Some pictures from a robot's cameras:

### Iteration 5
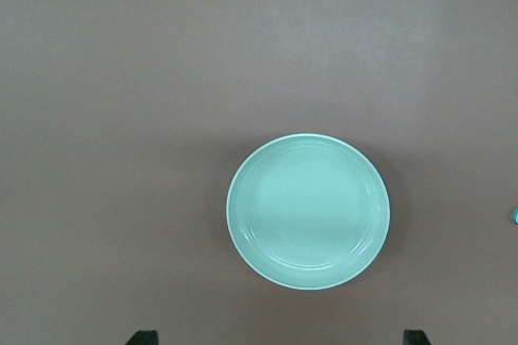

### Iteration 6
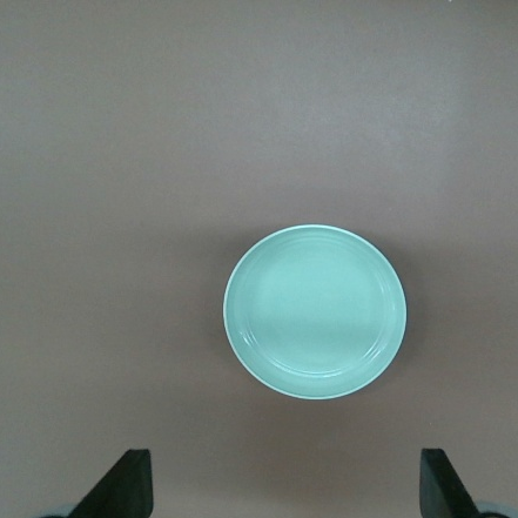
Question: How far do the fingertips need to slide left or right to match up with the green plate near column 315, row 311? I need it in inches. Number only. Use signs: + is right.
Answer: 0.3

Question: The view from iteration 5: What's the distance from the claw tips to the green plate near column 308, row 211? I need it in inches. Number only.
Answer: 14.0

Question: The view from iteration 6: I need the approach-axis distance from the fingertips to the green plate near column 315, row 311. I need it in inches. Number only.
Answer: 13.8

